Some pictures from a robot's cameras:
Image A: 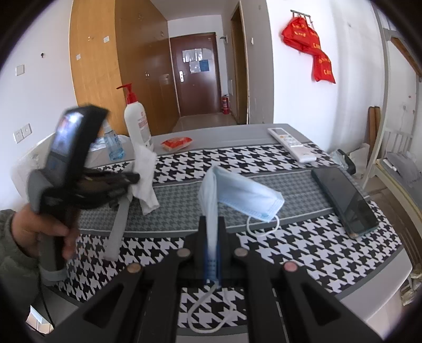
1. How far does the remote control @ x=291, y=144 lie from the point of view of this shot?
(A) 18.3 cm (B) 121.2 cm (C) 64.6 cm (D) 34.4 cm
D
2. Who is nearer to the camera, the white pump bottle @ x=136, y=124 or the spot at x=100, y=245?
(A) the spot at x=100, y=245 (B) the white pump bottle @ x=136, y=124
A
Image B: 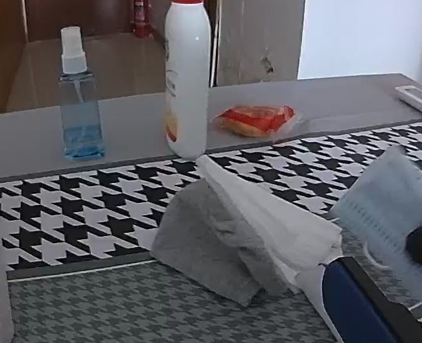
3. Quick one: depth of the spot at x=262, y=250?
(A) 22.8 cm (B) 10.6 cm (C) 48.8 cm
A
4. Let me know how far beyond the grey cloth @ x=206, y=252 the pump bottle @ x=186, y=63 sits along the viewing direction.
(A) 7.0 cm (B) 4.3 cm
A
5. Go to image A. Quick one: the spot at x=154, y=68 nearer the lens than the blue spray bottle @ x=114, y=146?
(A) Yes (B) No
B
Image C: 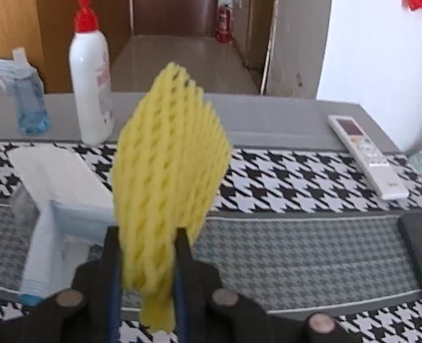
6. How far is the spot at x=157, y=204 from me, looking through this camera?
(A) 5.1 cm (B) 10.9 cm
B
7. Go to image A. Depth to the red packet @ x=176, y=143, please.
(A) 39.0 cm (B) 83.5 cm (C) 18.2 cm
A
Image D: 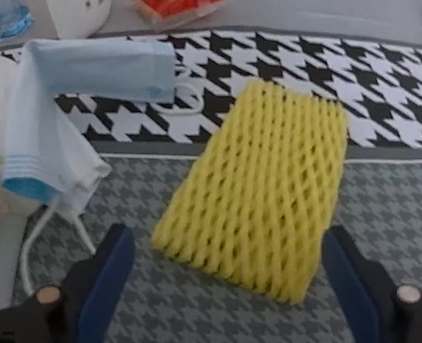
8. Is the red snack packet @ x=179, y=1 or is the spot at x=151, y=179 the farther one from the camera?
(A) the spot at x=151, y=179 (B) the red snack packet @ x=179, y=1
B
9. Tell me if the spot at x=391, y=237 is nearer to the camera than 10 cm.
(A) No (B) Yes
A
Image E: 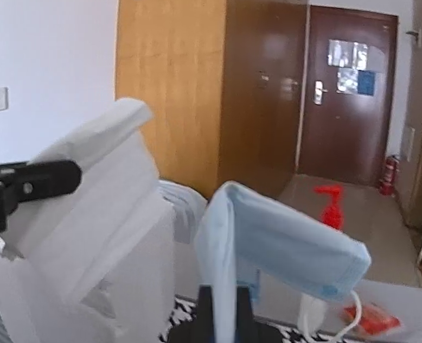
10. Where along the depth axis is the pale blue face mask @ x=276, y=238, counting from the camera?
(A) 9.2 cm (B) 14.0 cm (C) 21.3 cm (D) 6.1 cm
B
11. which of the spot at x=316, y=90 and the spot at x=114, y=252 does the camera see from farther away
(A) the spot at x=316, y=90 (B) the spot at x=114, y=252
A
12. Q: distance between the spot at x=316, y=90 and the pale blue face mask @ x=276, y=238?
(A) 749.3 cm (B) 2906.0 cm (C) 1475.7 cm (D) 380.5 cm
D
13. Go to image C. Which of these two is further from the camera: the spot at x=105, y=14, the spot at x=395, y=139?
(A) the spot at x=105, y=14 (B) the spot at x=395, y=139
A
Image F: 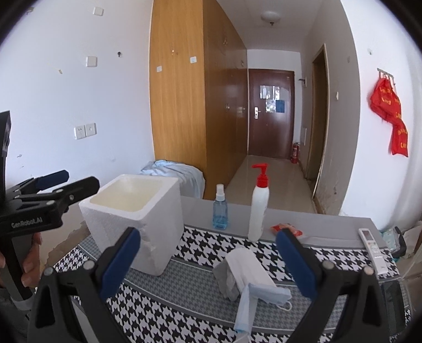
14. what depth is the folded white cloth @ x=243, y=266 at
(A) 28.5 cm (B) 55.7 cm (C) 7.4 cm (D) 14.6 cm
A
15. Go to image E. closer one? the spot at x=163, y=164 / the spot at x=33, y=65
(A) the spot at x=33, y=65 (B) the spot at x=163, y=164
A
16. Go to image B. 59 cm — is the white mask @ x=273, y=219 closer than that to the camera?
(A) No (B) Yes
B
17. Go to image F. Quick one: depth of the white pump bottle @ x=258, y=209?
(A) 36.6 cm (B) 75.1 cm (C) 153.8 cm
A
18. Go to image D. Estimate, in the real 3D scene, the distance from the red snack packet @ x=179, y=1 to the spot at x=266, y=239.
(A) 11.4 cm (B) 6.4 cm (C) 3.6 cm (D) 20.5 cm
D
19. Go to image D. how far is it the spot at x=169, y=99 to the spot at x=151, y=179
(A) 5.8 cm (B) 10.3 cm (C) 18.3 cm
A
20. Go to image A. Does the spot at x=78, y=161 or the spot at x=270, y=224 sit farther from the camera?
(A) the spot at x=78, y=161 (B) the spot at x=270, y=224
B
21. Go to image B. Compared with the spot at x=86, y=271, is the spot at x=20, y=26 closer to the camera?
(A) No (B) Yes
A
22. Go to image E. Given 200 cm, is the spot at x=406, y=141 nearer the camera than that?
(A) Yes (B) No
B
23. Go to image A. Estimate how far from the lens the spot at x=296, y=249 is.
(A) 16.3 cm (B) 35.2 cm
A
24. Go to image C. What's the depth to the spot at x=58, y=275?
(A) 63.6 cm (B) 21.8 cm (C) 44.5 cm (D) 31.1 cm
B
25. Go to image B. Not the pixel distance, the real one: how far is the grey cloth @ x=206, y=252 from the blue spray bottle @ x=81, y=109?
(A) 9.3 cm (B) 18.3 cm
B
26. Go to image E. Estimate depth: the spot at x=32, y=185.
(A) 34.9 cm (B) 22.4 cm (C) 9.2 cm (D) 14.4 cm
D
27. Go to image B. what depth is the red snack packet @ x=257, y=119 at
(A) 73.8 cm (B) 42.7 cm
B
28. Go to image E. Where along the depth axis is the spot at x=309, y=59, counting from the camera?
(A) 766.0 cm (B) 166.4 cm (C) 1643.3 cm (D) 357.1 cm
D
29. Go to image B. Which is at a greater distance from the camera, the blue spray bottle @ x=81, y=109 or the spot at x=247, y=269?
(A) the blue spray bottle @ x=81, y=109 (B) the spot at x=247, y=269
A
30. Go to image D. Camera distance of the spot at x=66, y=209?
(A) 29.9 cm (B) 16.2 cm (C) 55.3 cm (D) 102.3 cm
B
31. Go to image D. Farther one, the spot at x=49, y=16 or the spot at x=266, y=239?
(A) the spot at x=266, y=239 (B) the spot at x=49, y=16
B
